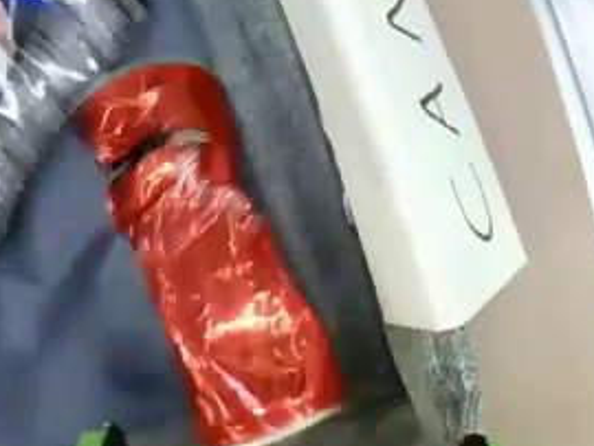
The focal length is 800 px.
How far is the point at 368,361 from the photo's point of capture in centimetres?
28.1

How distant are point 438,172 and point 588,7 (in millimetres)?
287

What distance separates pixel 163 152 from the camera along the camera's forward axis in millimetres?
242

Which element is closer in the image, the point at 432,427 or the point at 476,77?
the point at 432,427

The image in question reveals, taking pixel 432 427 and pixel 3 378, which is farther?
pixel 3 378

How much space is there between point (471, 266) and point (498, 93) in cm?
10.1

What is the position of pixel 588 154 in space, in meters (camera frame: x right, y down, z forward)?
(0.171, -0.041, 0.448)

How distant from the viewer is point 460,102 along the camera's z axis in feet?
0.92

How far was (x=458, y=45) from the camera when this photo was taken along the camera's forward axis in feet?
0.99

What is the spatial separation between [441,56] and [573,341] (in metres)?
0.12

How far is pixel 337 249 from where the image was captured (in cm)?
28.2

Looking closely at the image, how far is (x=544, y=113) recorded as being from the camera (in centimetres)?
30.3

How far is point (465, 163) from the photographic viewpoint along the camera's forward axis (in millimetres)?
253

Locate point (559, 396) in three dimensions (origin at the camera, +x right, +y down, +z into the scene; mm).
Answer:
(104, 67, 298)

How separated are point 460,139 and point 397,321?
0.07 m

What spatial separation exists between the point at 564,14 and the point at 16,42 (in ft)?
1.08

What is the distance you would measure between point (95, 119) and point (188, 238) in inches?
2.09

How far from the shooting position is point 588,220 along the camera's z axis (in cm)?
30.2

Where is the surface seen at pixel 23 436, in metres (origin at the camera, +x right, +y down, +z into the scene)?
(-0.102, 0.080, 0.280)

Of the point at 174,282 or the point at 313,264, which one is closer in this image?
the point at 174,282

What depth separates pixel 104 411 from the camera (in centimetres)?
28.3
